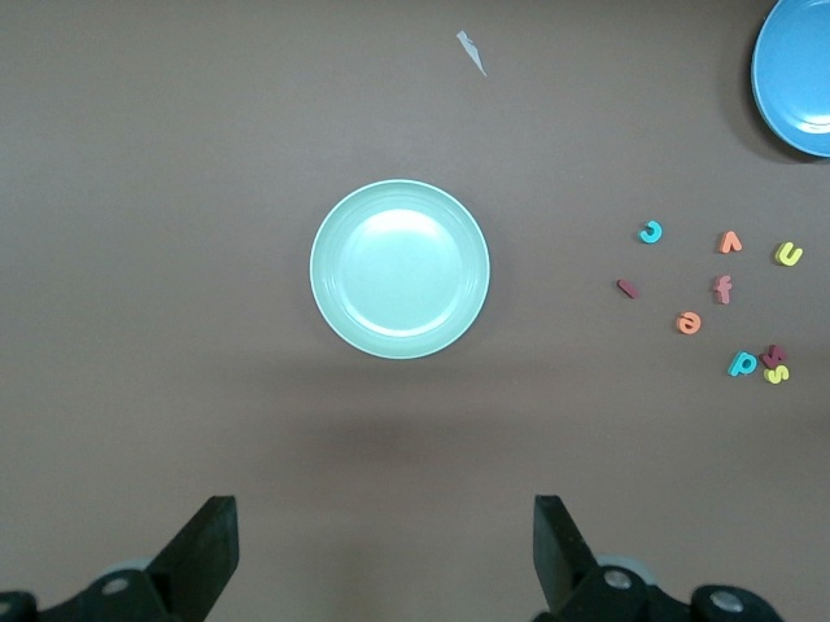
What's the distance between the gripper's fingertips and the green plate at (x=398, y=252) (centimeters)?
Approximately 43 cm.
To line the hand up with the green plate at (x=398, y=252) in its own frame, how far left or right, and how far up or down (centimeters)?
1 cm to the left and 10 cm up.
